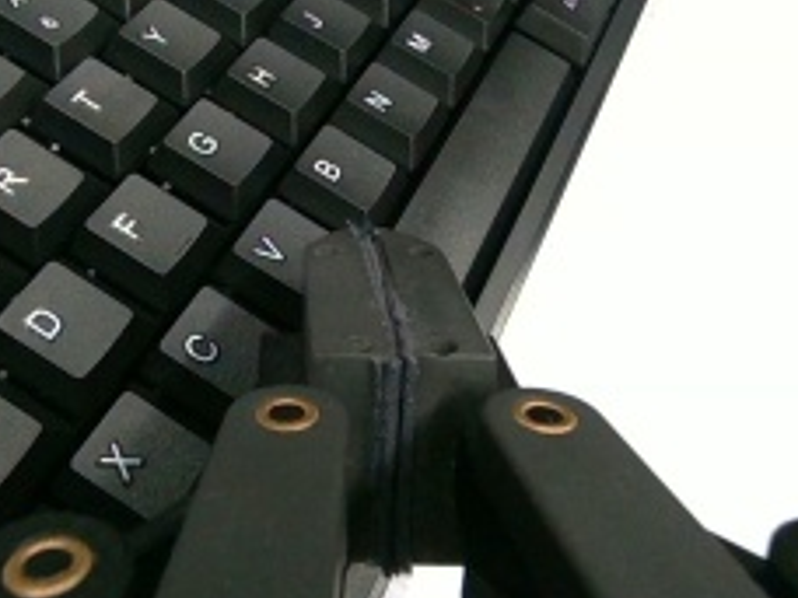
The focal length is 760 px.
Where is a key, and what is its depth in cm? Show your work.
Location: (85, 124)
Opposite edges: (56, 87), (149, 149)
Span in the image = sqrt((149 - 56)^2 + (149 - 87)^2) = 112 px
Real span: about 1.7 cm
Depth = focal length * real span / span in the image = 760 * 1.7 / 112 = 11.5 cm
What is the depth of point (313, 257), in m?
0.094
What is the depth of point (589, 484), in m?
0.060
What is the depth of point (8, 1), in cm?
12.7
